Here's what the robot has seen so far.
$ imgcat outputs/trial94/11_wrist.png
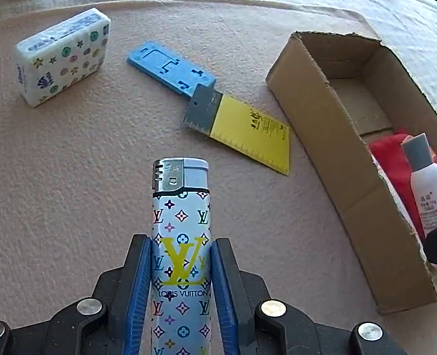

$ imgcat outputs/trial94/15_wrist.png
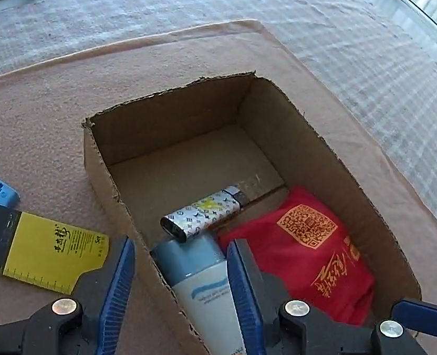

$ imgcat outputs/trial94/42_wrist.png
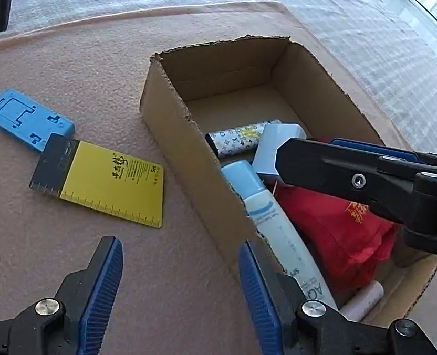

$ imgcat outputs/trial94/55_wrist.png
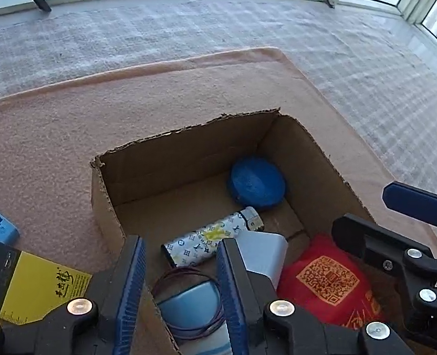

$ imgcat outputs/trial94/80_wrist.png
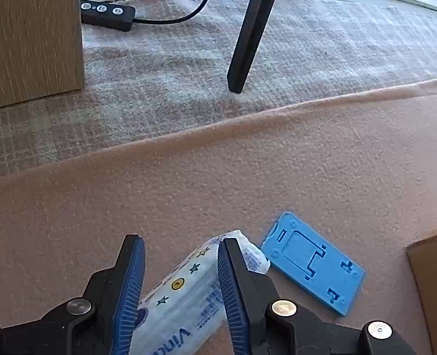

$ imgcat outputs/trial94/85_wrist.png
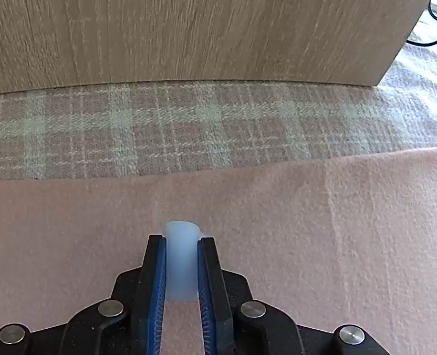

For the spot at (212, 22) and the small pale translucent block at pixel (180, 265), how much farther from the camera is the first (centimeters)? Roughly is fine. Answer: The spot at (212, 22) is farther by 2cm.
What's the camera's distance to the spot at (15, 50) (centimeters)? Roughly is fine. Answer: 12cm, roughly.
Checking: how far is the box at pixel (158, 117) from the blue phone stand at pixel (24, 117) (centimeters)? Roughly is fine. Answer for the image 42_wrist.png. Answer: The distance is about 11cm.
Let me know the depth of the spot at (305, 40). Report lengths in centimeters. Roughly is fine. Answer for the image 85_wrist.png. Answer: Somewhere near 15cm.
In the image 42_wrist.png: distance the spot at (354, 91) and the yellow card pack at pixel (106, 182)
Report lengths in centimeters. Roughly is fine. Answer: approx 37cm
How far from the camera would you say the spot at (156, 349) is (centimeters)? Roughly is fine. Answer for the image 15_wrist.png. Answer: Somewhere near 19cm.
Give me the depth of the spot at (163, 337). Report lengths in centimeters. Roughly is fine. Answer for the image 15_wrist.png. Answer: Around 20cm.
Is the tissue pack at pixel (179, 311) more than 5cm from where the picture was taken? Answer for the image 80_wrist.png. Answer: yes
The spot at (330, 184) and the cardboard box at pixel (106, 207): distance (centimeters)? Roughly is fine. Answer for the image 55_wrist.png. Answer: roughly 17cm
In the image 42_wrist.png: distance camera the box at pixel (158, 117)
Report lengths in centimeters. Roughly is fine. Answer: Estimated at 24cm.
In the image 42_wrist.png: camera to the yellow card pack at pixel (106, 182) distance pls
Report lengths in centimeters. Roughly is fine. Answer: Roughly 22cm from the viewpoint.
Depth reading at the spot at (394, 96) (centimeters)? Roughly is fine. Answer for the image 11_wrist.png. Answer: About 34cm.
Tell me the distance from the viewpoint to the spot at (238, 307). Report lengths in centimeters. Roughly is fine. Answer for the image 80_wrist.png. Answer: Close to 9cm.
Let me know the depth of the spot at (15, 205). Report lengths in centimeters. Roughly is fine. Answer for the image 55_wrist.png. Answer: Estimated at 20cm.
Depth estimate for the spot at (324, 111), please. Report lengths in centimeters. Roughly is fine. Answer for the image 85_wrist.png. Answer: The spot at (324, 111) sits about 19cm away.
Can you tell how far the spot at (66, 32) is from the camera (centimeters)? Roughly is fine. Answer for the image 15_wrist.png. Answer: Around 33cm.
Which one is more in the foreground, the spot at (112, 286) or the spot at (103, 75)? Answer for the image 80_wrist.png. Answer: The closer one is the spot at (112, 286).
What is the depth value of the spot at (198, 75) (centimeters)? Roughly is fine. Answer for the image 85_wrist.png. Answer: It's roughly 16cm from the lens.
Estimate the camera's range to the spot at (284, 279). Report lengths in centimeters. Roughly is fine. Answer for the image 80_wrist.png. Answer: It's roughly 19cm from the lens.
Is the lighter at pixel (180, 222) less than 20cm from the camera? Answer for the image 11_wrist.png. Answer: yes
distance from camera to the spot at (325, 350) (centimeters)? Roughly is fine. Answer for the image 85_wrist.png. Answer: I'd estimate 7cm.
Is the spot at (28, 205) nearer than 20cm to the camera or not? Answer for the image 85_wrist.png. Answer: yes
